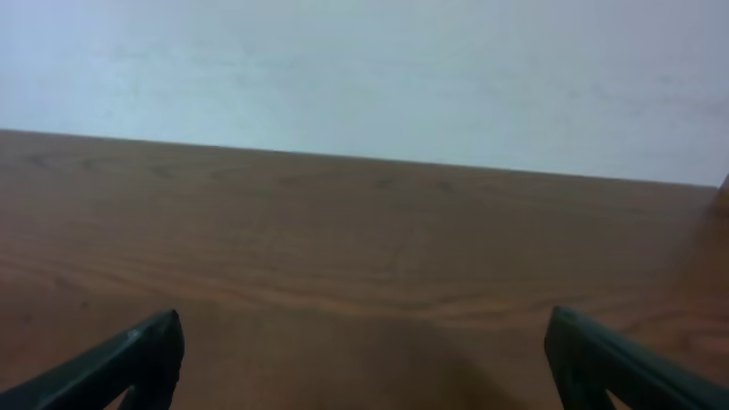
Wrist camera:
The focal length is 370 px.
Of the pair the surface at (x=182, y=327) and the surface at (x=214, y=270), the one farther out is the surface at (x=214, y=270).
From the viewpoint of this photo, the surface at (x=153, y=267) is 0.36 m away.
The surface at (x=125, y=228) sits 0.41 m from the camera.
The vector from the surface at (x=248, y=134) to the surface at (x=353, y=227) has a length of 0.29 m.
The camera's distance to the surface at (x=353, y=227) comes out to 0.44 m.
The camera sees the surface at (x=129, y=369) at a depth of 0.07 m.
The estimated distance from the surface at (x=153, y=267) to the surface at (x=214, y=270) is 0.06 m.
